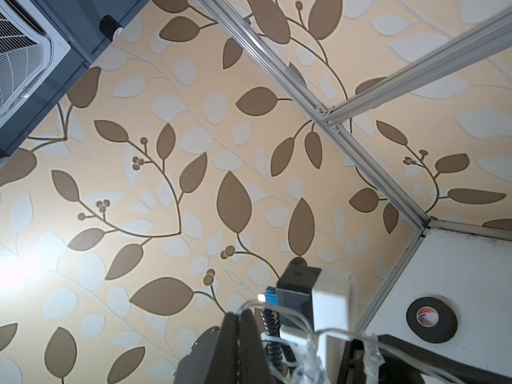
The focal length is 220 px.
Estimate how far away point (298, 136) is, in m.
0.629
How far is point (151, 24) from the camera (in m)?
0.563
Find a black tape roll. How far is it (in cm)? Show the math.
Position in the image: (434, 331)
Endpoints: (417, 335), (446, 304)
Size in pixels = √((446 − 417)² + (335 − 304)²) = 42 px
Physical size ≈ 8.9 cm
Depth = focal length × physical size ÷ size in pixels = 220 × 8.9 ÷ 42 = 46.6 cm
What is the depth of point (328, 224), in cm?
65.4
